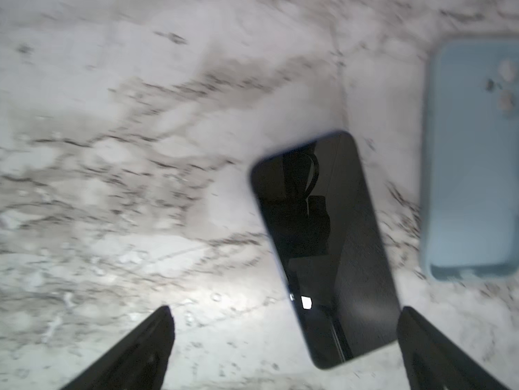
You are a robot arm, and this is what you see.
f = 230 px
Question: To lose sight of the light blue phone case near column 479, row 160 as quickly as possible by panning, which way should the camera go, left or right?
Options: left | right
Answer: left

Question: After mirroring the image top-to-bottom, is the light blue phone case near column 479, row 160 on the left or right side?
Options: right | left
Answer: right

